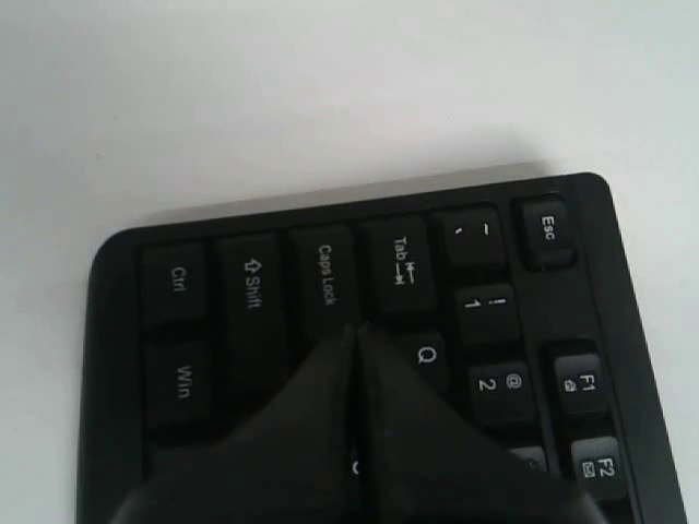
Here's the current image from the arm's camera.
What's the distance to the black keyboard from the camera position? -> Approximately 5.2 inches
